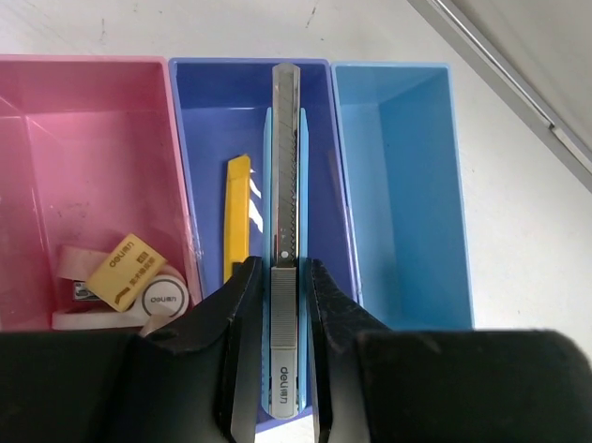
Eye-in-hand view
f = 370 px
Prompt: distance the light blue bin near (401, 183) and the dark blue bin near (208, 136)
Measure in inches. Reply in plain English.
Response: Roughly 5.1 inches.

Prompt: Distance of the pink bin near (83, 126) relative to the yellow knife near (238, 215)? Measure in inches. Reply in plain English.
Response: 3.8 inches

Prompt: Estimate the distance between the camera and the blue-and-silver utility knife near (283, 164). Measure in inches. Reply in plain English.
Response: The camera is 5.7 inches from the blue-and-silver utility knife near (283, 164).

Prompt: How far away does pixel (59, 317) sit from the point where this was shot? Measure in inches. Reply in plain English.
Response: 6.8 inches or so.

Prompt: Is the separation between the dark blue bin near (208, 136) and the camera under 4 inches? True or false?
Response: False.

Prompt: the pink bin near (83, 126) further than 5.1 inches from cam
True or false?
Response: True.

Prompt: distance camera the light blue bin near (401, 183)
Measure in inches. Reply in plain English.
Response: 9.8 inches or so.

